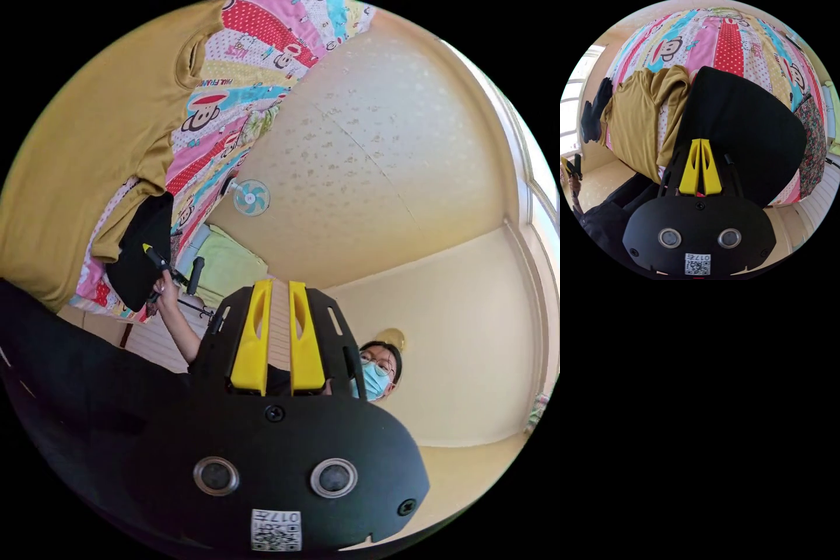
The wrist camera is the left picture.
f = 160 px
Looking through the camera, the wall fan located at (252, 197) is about 1.40 metres away.
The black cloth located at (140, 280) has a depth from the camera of 0.44 metres.
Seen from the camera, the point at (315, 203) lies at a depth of 1.66 metres.
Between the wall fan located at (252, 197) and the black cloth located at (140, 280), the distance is 1.27 metres.
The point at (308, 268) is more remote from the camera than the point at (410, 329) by 1.12 metres.
